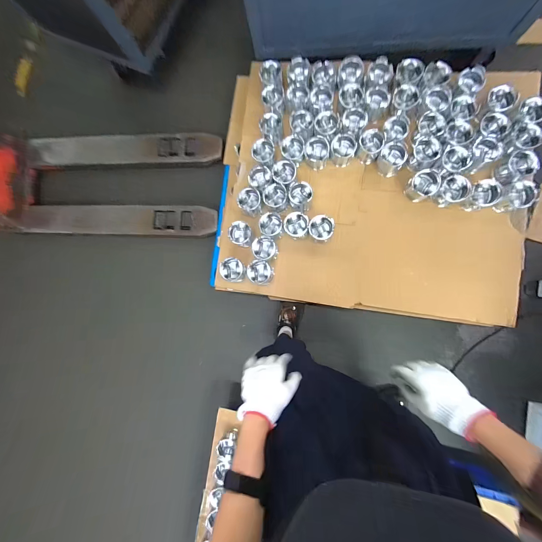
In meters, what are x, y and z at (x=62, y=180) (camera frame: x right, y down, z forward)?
(-1.165, -0.507, 1.405)

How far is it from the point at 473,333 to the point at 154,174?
2.11 meters

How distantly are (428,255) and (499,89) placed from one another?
2.046ft

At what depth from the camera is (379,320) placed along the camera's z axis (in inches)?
49.37

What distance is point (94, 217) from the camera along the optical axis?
1279mm

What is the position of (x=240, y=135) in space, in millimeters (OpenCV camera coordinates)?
(-137, -607, 1120)

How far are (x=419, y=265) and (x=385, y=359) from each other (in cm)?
52.4

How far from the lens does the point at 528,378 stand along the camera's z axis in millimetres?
1135

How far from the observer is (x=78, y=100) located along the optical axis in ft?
4.62

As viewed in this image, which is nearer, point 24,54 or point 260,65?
point 260,65

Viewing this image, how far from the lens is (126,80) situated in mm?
1430

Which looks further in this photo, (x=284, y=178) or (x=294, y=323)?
(x=294, y=323)

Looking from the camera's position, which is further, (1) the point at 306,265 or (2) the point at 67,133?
(2) the point at 67,133

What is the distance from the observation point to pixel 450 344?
3.883 ft

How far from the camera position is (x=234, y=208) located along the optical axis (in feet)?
3.64

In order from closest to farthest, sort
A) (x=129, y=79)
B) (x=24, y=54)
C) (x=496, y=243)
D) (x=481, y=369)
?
(x=496, y=243)
(x=481, y=369)
(x=129, y=79)
(x=24, y=54)

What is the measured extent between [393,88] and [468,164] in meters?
0.39

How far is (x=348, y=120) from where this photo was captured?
3.139 feet

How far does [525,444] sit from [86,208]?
5.501 feet

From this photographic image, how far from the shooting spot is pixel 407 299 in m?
1.03

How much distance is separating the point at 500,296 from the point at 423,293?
24.9 cm

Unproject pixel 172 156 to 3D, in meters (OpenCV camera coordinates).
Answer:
(-0.545, -0.633, 1.393)

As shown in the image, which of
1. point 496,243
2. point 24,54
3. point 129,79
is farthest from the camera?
point 24,54
